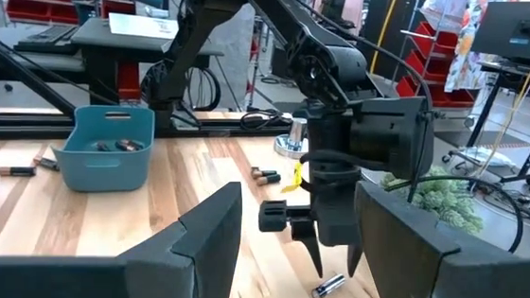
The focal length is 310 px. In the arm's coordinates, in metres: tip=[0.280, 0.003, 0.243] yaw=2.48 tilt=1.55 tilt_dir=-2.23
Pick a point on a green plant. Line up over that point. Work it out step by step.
Green plant: at (443, 201)
Where the gripper would land: below the image
Gap right in the image ≈ 0.230 m
Gap up in the image ≈ 0.241 m
Image right, in the arm's axes = (cos(yaw), sin(yaw)) = (cos(2.48), sin(2.48)) = (-0.789, 0.614)
Image up, in the arm's axes = (-sin(yaw), cos(yaw)) = (-0.614, -0.789)
Move = gap right × image right + gap up × image up = 0.230 × (-0.789, 0.614) + 0.241 × (-0.614, -0.789) = (-0.329, -0.049) m
Goal = tip + move = (0.280, 0.003) + (-0.329, -0.049) = (-0.049, -0.046) m
Length of the move = √((-0.329)² + (-0.049)²) = 0.333 m
Lined up already (within 0.02 m)? 0.333 ≥ 0.02, so no
